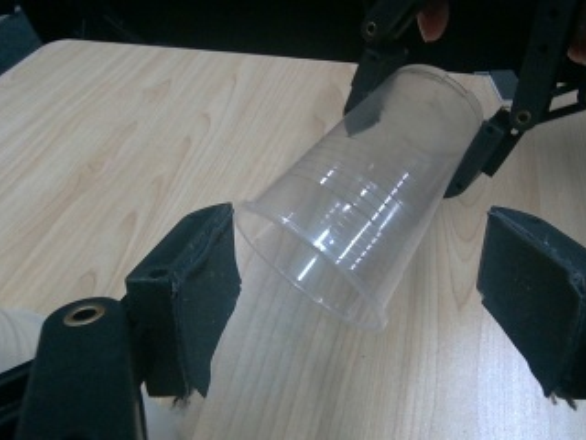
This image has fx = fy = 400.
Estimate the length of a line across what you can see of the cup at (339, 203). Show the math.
Physical span: about 10.4 cm
Edges: (300, 288), (405, 66)
Apparent span = sqrt((405 - 300)^2 + (288 - 66)^2) = 246 px
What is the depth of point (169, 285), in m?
0.07
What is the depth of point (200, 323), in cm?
8.1
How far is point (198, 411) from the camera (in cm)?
19.2
